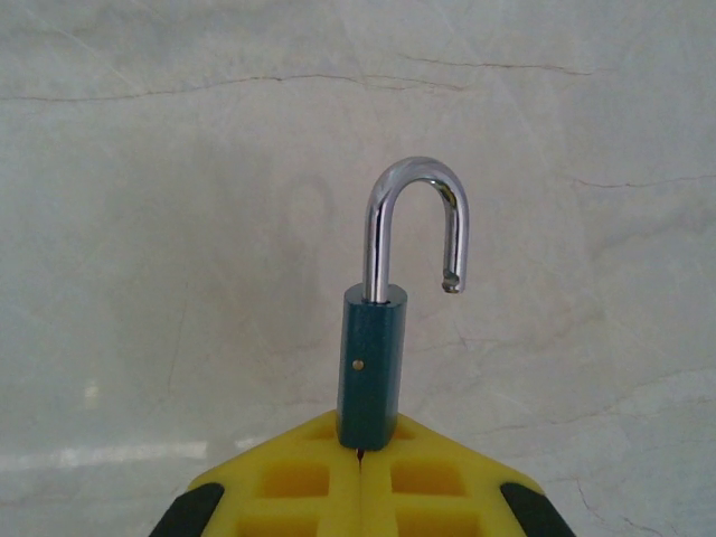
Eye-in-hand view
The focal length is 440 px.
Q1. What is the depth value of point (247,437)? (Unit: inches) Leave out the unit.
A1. 4.9

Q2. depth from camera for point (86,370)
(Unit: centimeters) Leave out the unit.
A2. 10.9

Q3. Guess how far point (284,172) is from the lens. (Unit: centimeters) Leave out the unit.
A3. 11.5

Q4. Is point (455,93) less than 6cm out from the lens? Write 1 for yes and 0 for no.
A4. 0

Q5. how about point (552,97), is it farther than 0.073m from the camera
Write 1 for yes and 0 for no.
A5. 1

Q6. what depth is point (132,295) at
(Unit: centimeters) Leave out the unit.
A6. 10.9

